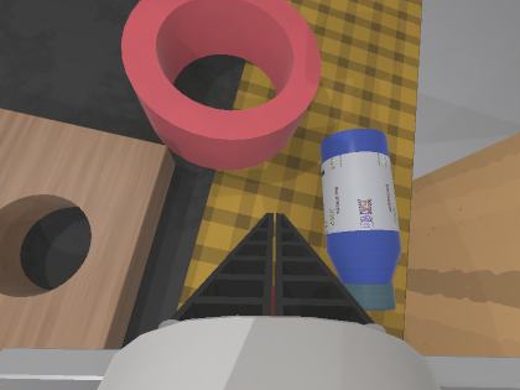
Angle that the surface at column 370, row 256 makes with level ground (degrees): 28
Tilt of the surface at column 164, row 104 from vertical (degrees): 90
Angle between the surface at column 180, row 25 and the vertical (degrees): 0
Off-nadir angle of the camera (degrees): 16
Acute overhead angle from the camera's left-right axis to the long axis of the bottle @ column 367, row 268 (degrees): 90
